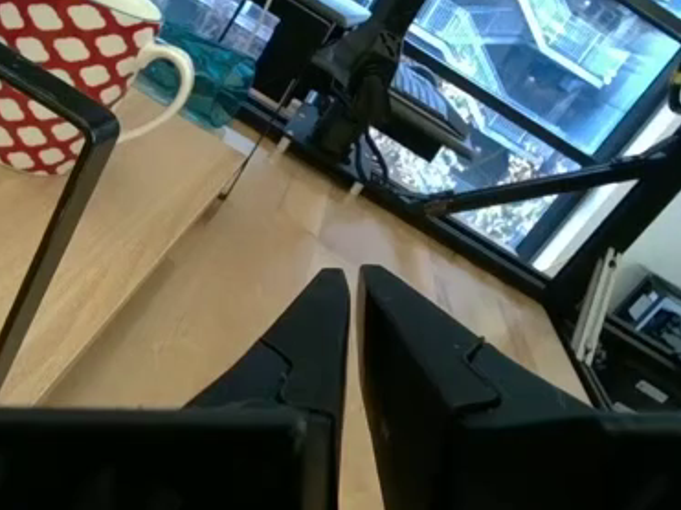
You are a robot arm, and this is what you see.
**lateral offset of the mug at x=65, y=13 from the gripper fingers? A rough figure will do.**
Left by 115 mm.

**Depth reading at the mug at x=65, y=13? A rough figure will do.**
Roughly 266 mm.

**In the wrist camera, up or down from the end effector centerline, how far is the mug at x=65, y=13? A rough figure will do.**
Up by 40 mm.

